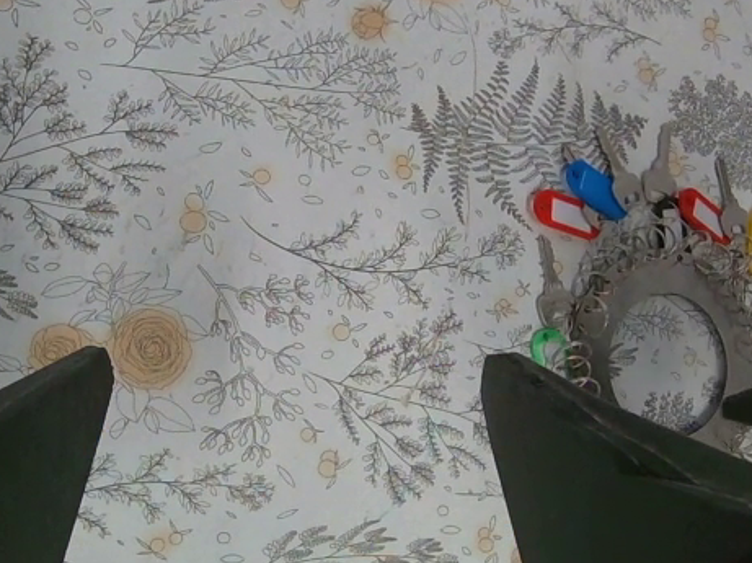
required lateral move for the red tag at <557, 209>:
right
lateral correction for the blue key at <586, 181>:
right
the blue key at <586, 181> approach depth from the gripper tips:
7.8in
depth at the red tag at <557, 209>:
14.3in
